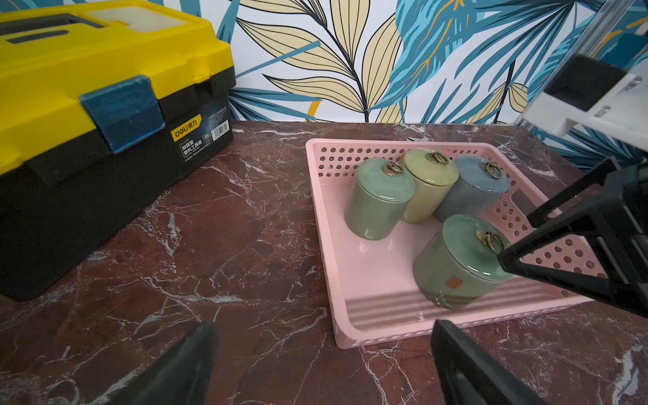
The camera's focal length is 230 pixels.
To line up with the olive-green tea canister seen at [383, 186], the gripper must shift right.
Measured from the fingertips, the yellow-green canister seen at [435, 172] is 0.28 m away.
The approach-axis offset between the TCP and the olive-green tea canister seen at [383, 186] is 0.20 m.
Measured against the claw, the pink basket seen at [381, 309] lies right.
To bring the tool in line with the blue canister seen at [482, 184], nudge it right.
The forward distance from the fingertips along the gripper's axis to the blue canister seen at [482, 184] is 0.23 m.
